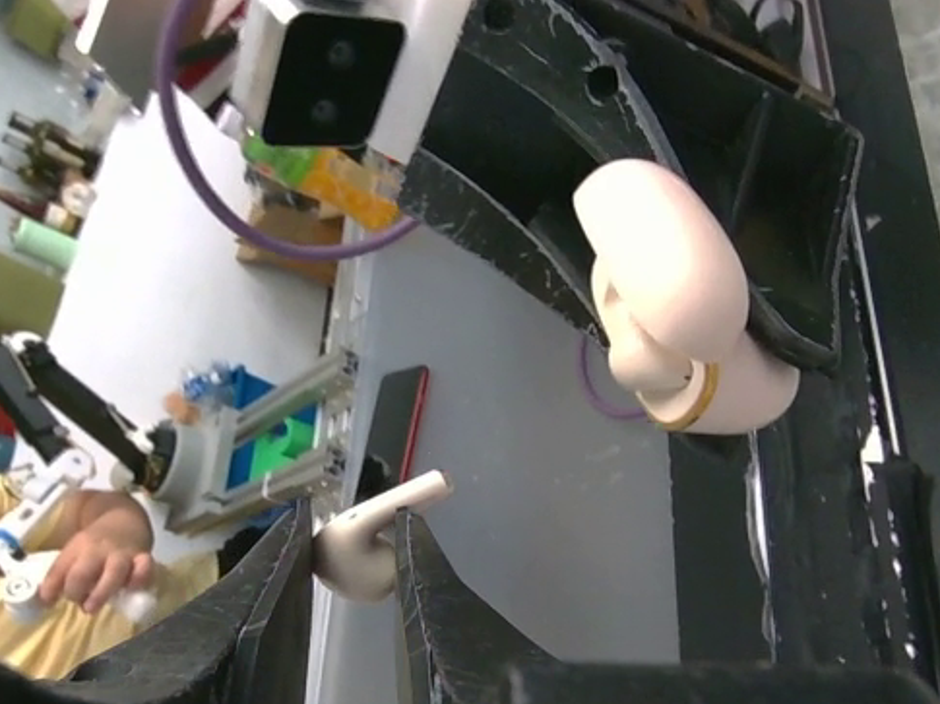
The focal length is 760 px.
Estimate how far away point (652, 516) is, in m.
0.473
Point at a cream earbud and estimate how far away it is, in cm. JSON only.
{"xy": [667, 268], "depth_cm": 13.4}
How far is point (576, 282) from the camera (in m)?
0.193
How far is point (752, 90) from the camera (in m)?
0.188
